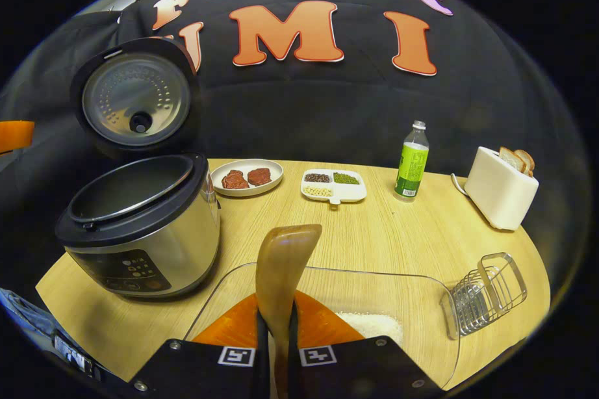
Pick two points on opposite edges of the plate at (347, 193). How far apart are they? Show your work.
Real size ≈ 15.9 cm
Edge pixels: (300, 185), (365, 189)
Size in pixels = √((365 − 300)² + (189 − 185)²) = 65 px
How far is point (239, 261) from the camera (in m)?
0.310
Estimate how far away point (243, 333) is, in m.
0.079
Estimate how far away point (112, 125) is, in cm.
25.9
